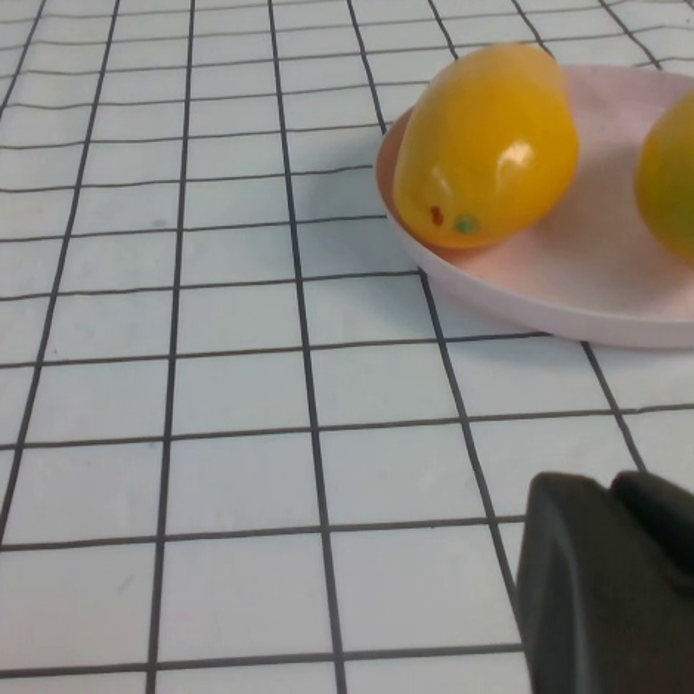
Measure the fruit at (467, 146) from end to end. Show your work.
Actual size ≈ 6.2 cm
Edges: (402, 146), (578, 146)
Size in pixels = 578 - 402 = 176 px
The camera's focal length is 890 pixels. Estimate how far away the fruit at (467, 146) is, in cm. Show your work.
Depth = focal length × actual size / size in pixels = 890 × 6.2 / 176 = 31.4 cm
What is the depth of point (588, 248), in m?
0.347
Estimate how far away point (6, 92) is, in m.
0.487
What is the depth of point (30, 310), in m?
0.349
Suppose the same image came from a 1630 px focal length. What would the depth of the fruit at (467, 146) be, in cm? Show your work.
Depth = focal length × actual size / size in pixels = 1630 × 6.2 / 176 = 57.4 cm
